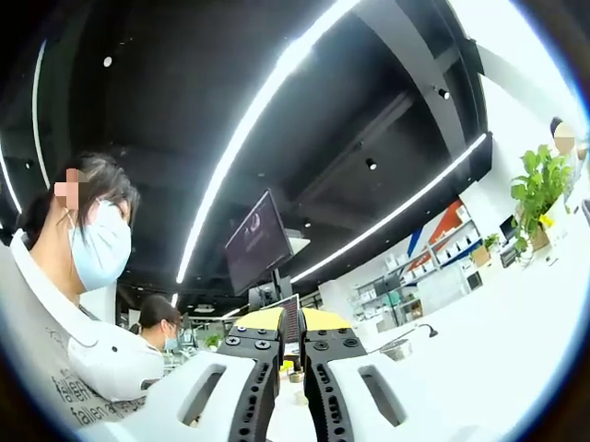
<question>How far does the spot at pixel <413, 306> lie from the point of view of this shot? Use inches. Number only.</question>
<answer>161.3</answer>
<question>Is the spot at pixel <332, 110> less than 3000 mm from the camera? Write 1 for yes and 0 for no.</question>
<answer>1</answer>
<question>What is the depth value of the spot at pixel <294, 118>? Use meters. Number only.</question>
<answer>2.226</answer>
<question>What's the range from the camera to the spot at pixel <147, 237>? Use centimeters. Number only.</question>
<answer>330.0</answer>
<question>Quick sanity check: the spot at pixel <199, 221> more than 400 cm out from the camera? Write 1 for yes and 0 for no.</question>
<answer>0</answer>
